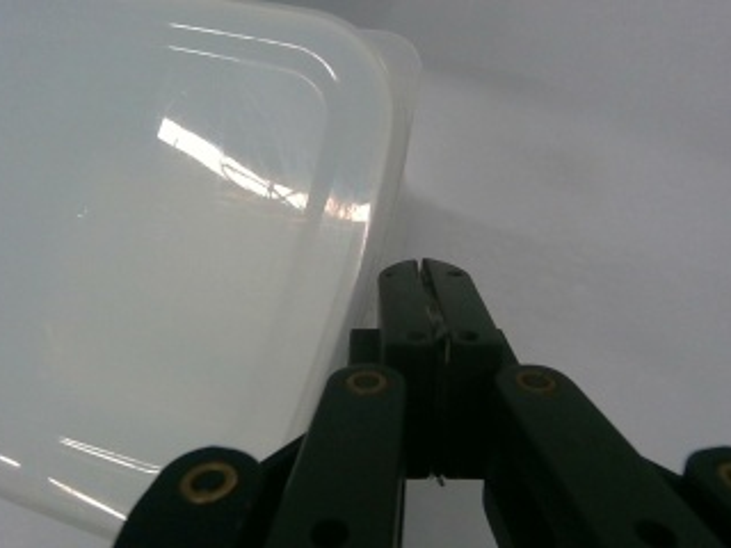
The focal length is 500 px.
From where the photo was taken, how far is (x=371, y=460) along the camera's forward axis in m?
0.058

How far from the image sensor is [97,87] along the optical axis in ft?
0.595

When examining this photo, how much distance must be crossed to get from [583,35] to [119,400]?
0.658ft

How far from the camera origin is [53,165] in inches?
7.20

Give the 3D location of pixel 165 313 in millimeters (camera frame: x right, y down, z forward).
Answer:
(-66, 13, 167)

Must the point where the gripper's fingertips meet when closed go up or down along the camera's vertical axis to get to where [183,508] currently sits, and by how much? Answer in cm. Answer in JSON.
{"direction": "down", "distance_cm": 1.8}

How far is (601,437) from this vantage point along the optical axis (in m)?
0.060

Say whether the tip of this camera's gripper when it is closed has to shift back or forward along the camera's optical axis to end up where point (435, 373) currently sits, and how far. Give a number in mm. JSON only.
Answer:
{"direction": "back", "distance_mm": 33}

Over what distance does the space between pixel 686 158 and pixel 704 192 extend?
12 mm

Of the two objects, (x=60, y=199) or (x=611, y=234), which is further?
(x=60, y=199)

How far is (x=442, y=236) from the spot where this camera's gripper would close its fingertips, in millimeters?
57

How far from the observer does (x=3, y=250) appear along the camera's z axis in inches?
7.22

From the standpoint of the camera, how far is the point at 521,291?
6.16 inches

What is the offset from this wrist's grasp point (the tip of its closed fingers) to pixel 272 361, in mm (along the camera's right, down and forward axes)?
(-40, 21, 43)

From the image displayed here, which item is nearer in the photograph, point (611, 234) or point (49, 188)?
point (611, 234)

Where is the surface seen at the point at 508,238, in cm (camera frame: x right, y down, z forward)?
(4.7, -1.1, 16.0)

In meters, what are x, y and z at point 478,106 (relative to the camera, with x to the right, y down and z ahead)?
(0.039, -0.058, 0.171)

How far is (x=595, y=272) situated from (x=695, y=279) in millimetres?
29

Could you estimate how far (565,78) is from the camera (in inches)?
6.58

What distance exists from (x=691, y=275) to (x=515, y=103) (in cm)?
7.9

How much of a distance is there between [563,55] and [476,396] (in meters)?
0.141

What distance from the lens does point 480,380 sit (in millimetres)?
78

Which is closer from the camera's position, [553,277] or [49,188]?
[553,277]

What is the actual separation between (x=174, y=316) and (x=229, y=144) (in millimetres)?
60

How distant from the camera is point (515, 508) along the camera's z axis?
6.7 centimetres
